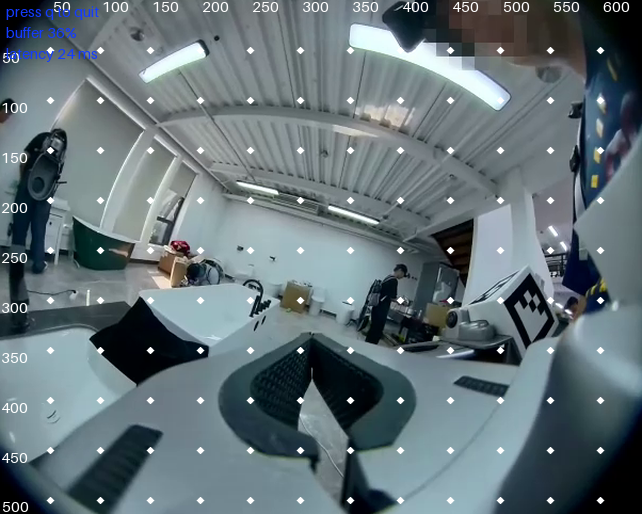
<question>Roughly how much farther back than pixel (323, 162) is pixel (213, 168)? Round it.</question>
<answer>0.7 meters</answer>
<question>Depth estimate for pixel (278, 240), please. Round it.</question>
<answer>4.8 meters</answer>
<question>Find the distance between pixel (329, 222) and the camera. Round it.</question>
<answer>4.6 meters</answer>
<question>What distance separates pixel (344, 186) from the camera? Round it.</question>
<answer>3.3 meters</answer>
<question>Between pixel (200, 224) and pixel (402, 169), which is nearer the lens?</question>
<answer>pixel (402, 169)</answer>
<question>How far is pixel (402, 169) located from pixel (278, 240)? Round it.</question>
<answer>3.8 meters</answer>
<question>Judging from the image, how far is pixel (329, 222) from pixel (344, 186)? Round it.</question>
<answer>1.4 meters</answer>
